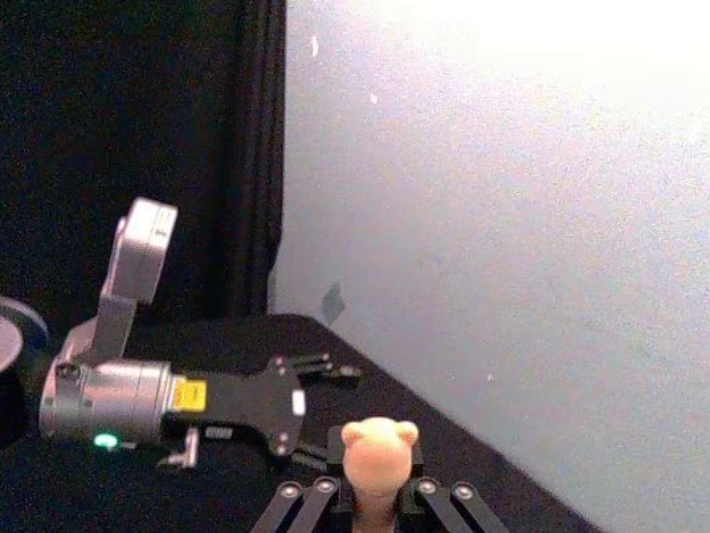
Query: Can you tell if pixel (x=13, y=276) is more than 20 inches away from the camera? Reply YES or NO.
Result: YES.
Query: So how far away from us is the spoon at (x=376, y=462) in this picture? Answer in inches. Just the number.
Result: 5.2
Query: Tell me the distance from the viewpoint to pixel (x=615, y=527). Answer in inches. Just the number.
Result: 18.9
Query: Please report the distance between the lens and pixel (x=616, y=500). Answer in inches. Just the number.
Result: 18.9
Query: Of the two, pixel (x=277, y=88) and pixel (x=353, y=399), which is closest to the camera?
Result: pixel (x=353, y=399)
Query: Could you estimate how far pixel (x=325, y=96) is from the camera? Answer in inches. Just the number.
Result: 33.5
Query: Measure the spoon at (x=376, y=462) to pixel (x=616, y=500), straight line. Answer in inches. Just the number.
Result: 17.8
